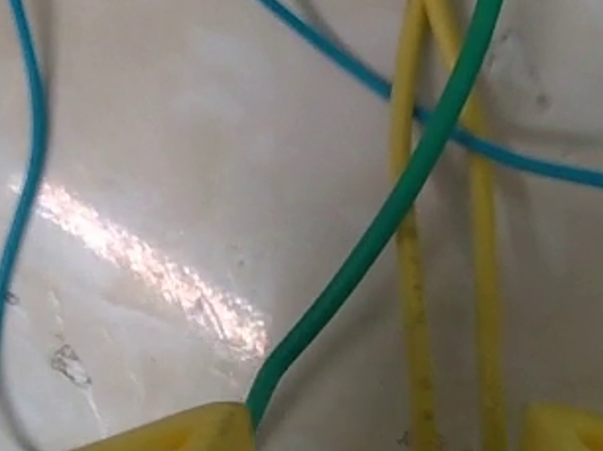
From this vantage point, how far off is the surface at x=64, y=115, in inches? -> Somewhere near 4.7 inches.
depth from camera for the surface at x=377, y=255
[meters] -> Approximately 0.107 meters.
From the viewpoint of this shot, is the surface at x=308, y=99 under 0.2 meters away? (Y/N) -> Y
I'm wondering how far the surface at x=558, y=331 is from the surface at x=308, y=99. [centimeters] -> approx 4.7 centimeters
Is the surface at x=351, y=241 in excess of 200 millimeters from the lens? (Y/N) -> N
